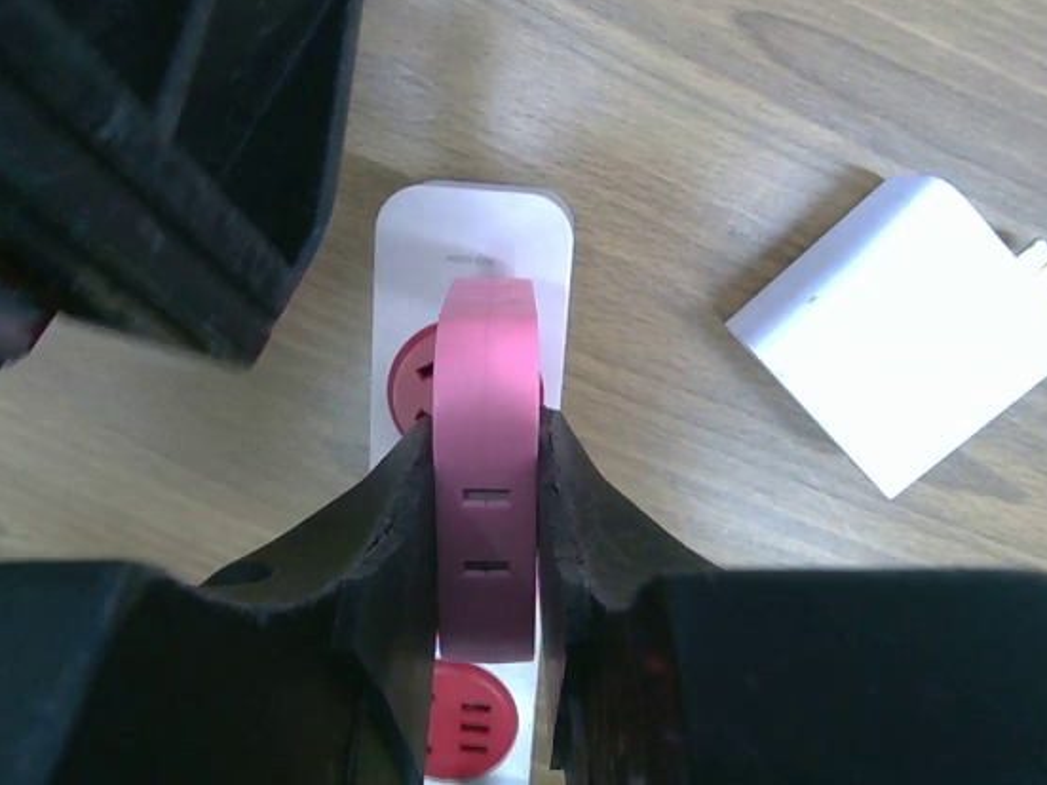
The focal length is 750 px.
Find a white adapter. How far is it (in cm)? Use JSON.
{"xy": [909, 327], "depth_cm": 16.8}
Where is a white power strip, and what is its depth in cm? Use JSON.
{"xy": [441, 232], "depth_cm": 16.9}
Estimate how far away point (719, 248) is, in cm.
19.7
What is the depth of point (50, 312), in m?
0.080
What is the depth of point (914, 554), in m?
0.213
